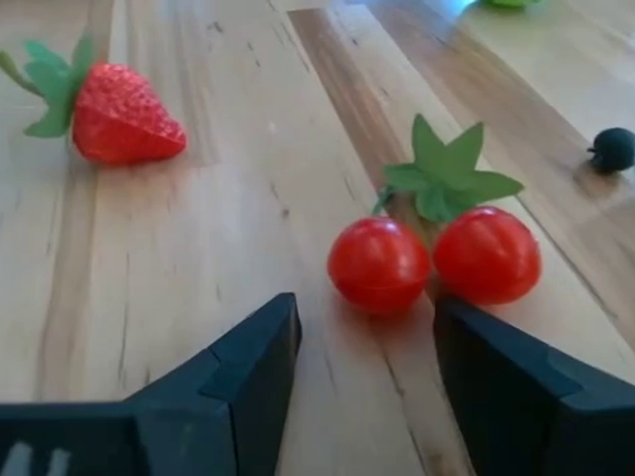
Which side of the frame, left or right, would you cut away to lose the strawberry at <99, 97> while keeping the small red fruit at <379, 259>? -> Left
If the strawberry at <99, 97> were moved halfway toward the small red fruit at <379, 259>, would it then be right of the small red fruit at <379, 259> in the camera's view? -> No
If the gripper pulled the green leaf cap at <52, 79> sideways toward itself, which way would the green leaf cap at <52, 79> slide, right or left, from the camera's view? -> Right
